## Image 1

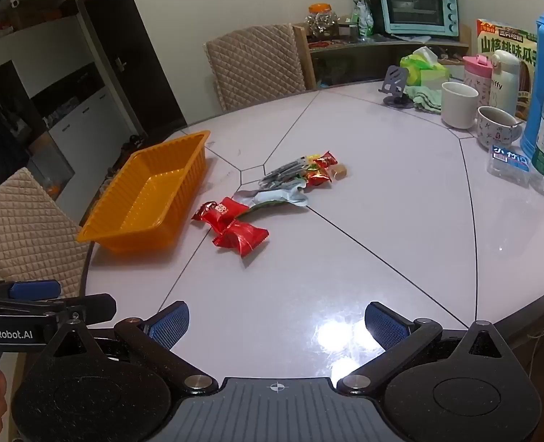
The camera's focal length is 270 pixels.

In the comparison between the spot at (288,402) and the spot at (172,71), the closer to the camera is the spot at (288,402).
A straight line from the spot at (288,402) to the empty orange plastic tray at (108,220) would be 53.4 cm long.
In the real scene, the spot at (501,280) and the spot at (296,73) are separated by 124.8 cm, point to point.
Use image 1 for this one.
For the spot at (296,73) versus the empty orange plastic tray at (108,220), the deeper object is the spot at (296,73).
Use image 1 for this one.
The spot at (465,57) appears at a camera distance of 41.9 cm.
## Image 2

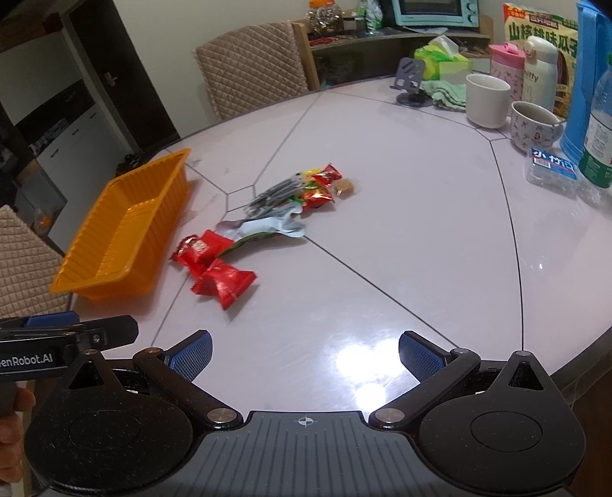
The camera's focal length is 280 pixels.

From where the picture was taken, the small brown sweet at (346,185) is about 35.7 cm away.
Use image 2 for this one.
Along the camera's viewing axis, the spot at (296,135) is 49.6 cm out.
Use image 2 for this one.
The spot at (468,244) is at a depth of 27.6 cm.
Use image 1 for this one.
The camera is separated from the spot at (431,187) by 36.2 cm.
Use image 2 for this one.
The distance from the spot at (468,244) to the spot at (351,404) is 20.4 cm.
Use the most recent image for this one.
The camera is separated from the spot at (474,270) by 25.6 cm.
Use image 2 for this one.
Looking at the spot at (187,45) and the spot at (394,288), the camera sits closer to the spot at (394,288).
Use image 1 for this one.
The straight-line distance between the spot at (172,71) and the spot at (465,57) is 145.0 cm.
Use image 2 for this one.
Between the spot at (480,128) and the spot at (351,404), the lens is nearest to the spot at (351,404).
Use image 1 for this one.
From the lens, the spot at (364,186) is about 39.9 cm away.
